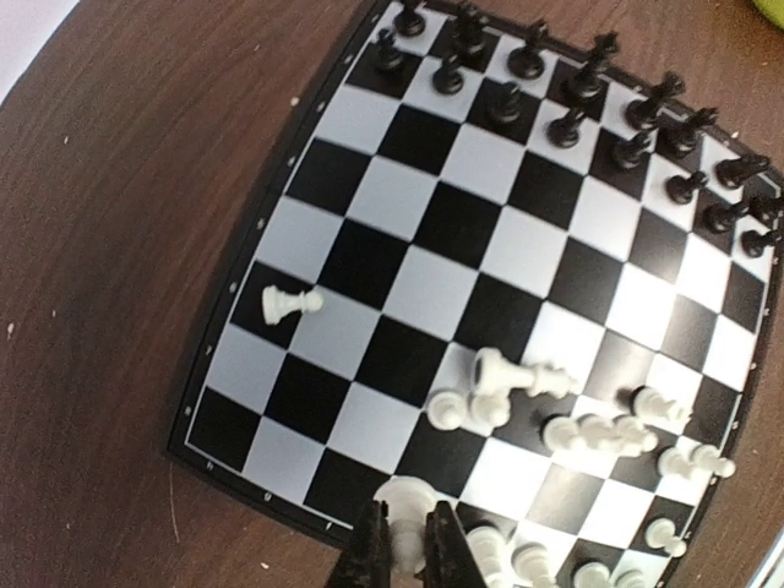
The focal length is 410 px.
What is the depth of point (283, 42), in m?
0.21
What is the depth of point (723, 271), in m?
0.17
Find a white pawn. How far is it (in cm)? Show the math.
Pixel: (278, 305)
Edge pixels: (262, 305), (322, 305)
Span in pixels = 322 - 262 = 60 px
Real span ≈ 2.5 cm
Depth = focal length * real span / span in pixels = 410 * 2.5 / 60 = 17.1 cm
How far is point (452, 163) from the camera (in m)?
0.18
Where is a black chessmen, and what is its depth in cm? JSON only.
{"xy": [527, 64], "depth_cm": 17.1}
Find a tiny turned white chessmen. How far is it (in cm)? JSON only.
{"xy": [706, 456], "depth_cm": 15.8}
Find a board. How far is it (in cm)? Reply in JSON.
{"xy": [450, 235], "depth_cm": 17.6}
